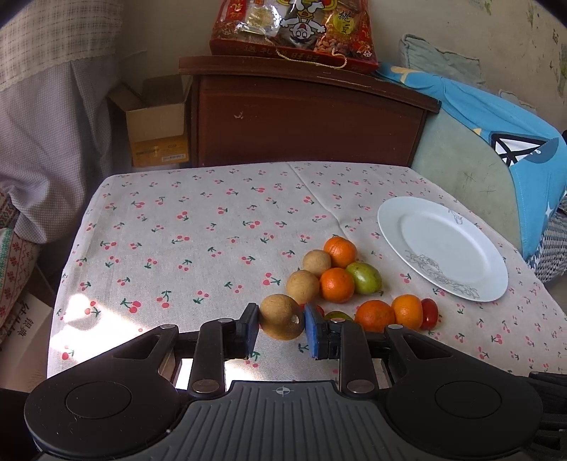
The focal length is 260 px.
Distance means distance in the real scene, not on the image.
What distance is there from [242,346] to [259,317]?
1.51 inches

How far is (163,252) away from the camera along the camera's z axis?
0.754 feet

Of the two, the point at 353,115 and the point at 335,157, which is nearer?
the point at 353,115

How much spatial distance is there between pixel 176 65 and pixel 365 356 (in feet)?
2.691

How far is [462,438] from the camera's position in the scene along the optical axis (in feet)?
0.115

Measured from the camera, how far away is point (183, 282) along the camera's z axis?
210mm

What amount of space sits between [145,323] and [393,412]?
18.0cm

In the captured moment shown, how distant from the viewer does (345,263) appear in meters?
0.234

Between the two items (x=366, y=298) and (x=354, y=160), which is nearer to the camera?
(x=366, y=298)

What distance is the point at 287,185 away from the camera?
35.6 centimetres

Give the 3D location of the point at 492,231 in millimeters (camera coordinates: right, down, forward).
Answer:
(354, -24, 346)

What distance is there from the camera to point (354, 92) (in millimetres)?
383

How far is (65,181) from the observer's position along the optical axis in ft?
1.127

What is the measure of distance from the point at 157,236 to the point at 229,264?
84mm

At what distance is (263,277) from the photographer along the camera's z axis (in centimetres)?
22.8

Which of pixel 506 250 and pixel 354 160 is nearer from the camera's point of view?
pixel 506 250

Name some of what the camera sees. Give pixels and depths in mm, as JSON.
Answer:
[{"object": "tan longan", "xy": [281, 317], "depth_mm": 136}]

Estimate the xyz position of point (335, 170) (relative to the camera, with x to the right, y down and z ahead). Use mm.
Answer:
(84, -122, 418)
